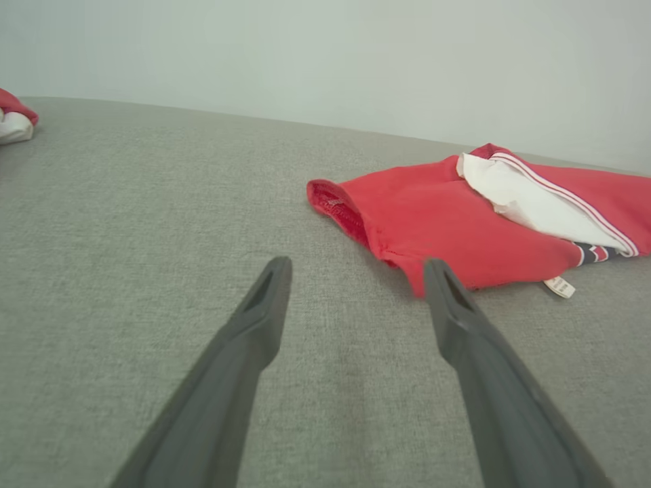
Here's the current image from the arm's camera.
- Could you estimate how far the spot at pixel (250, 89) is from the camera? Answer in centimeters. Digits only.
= 54.1
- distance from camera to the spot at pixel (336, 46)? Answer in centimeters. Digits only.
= 51.4
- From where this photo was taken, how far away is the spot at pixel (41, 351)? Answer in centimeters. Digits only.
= 14.8
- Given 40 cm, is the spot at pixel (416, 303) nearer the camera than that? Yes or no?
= Yes
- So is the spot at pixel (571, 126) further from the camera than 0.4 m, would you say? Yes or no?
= Yes
